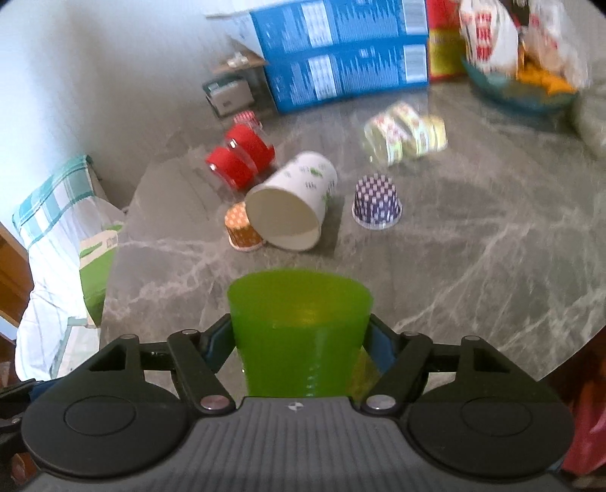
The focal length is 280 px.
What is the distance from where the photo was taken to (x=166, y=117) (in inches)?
25.12

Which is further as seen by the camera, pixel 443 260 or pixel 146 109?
pixel 146 109

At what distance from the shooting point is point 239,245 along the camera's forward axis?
0.28 meters

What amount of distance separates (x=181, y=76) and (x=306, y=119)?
40.5 centimetres

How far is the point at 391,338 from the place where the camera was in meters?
0.10

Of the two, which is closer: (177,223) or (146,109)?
(177,223)

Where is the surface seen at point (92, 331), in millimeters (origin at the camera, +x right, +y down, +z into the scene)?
(-685, 264, 729)

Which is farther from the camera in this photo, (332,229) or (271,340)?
(332,229)

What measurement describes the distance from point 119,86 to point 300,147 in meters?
0.57

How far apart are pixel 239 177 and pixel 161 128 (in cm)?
52.1

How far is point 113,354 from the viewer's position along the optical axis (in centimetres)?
7.4

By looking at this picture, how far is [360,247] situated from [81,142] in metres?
0.84

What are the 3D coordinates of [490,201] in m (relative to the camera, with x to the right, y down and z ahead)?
(0.198, -0.052, 0.241)

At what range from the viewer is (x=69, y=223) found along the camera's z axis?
627 millimetres

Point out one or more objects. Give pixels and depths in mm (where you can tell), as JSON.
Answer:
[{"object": "teal bowl", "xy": [519, 91]}, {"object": "green plastic cup", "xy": [301, 333], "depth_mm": 101}, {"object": "white paper cup", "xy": [292, 204], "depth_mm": 223}, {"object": "grey marble table", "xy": [474, 265], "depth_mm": 206}]

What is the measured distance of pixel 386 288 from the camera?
216mm

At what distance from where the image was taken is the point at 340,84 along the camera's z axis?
437 millimetres

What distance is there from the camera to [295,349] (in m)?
0.10
